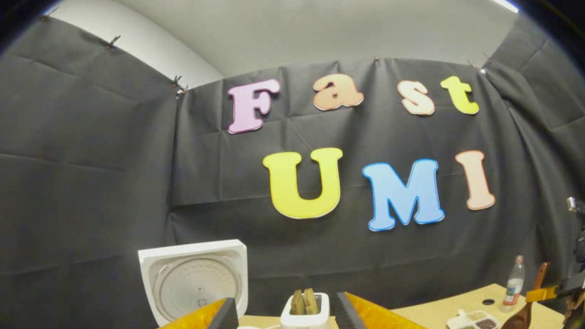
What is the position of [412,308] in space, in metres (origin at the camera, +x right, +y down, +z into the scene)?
(0.518, 0.638, 0.651)

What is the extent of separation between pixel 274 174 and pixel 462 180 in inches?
36.37

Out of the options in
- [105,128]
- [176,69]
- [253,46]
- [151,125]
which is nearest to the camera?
[105,128]

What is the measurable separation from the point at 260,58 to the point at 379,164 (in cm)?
260.0

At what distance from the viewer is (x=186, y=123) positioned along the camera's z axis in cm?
128.7

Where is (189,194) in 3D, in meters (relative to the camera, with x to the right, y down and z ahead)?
(-0.550, 0.170, 1.102)

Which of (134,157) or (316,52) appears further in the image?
(316,52)

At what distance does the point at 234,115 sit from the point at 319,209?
2.477 ft

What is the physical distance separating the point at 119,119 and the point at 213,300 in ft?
3.33

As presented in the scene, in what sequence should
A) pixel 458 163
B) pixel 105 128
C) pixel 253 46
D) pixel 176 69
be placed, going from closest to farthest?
1. pixel 105 128
2. pixel 458 163
3. pixel 176 69
4. pixel 253 46

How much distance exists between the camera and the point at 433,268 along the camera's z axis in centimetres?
77.6

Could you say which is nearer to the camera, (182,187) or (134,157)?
(134,157)

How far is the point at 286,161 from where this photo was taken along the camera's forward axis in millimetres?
1058

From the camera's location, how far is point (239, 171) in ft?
3.61

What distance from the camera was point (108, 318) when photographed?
0.46 m

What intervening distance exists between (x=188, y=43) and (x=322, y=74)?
2.32m

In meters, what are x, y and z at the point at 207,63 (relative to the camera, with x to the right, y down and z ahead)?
(-1.183, -1.732, 2.839)

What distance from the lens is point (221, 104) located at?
127.6 centimetres

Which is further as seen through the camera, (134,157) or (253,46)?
(253,46)

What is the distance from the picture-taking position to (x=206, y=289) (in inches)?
17.15

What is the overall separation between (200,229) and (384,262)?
2.957ft

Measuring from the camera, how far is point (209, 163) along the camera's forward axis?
1.15 meters

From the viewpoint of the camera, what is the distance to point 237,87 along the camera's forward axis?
51.38 inches
